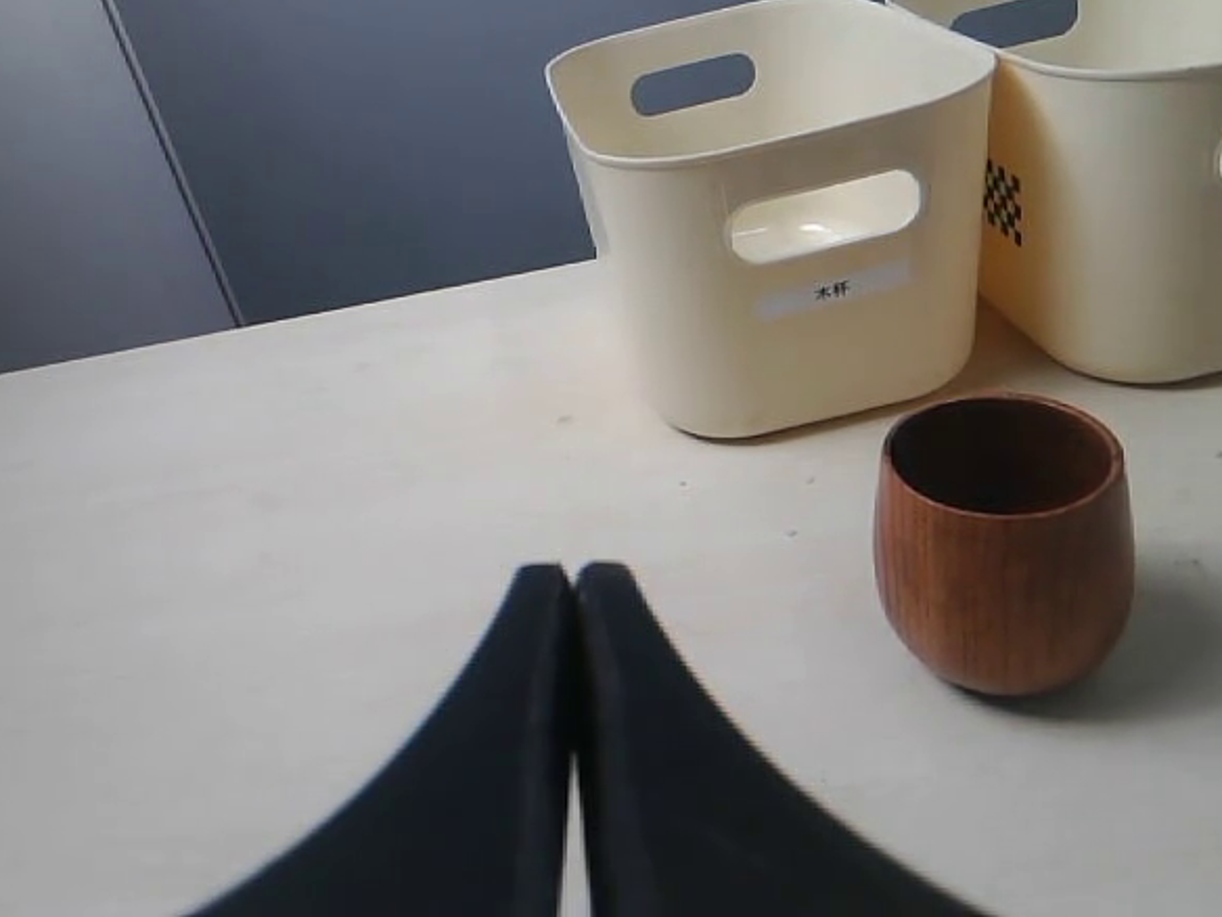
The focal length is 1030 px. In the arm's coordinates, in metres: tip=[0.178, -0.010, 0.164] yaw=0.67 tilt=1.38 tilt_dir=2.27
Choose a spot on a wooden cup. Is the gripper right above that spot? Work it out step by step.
Wooden cup: pixel (1001, 541)
Going straight down, the gripper lands: below the image
Error right in the image ≈ 0.108 m
Error up in the image ≈ 0.148 m
Image right, in the arm's axes = (cos(yaw), sin(yaw)) = (cos(0.67), sin(0.67)) = (0.784, 0.621)
Image up, in the arm's axes = (-sin(yaw), cos(yaw)) = (-0.621, 0.784)
Move = error right · image right + error up · image up = 0.108 · (0.784, 0.621) + 0.148 · (-0.621, 0.784) = (-0.007, 0.183) m
New position = tip + move = (0.178, -0.010) + (-0.007, 0.183) = (0.171, 0.173) m
Distance to move = √((-0.007)² + 0.183²) = 0.183 m
Lined up (within 0.02 m)? 0.183 ≥ 0.02, so no
